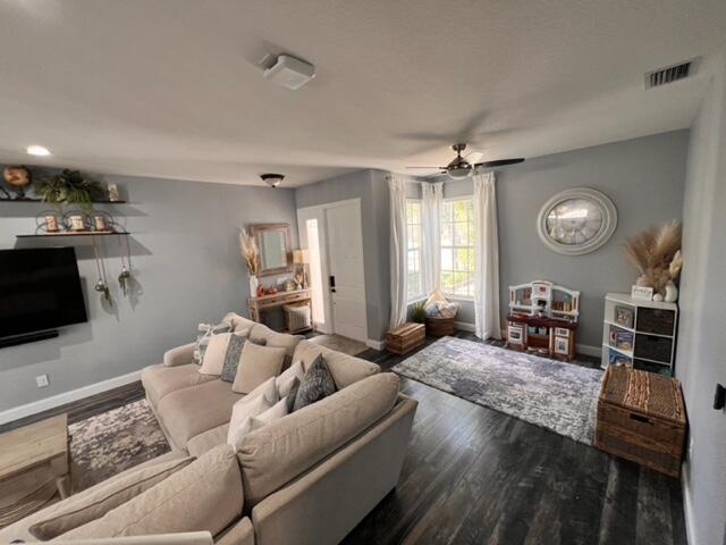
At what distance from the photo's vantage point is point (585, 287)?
373cm

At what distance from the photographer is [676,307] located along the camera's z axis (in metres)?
2.81

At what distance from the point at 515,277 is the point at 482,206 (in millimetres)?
1151

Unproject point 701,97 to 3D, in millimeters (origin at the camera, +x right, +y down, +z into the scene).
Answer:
(2482, -1285, 2148)

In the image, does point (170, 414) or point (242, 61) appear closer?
point (242, 61)

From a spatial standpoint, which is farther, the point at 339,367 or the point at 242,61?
the point at 339,367

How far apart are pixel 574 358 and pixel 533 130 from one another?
2.85 metres

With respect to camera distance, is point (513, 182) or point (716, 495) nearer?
point (716, 495)

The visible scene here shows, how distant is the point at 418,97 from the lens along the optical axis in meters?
1.94

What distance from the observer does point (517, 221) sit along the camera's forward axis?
4.16 meters

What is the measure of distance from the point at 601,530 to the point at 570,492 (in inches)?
9.8

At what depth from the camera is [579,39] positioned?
55.2 inches

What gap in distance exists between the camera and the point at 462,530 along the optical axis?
1.67 metres

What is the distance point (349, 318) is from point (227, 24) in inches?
156

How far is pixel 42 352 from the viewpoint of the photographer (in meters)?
3.22

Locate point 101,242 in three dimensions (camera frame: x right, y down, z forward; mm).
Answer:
(-3125, -359, 3502)

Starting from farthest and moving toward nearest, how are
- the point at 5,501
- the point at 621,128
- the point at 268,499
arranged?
the point at 621,128 → the point at 5,501 → the point at 268,499

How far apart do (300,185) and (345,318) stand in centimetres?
239

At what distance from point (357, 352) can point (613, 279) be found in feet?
11.0

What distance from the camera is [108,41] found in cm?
126

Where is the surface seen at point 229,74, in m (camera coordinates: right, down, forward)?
(-0.71, -1.05, 1.55)

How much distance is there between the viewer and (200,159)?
10.2ft

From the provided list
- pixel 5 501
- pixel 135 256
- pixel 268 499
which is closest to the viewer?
pixel 268 499
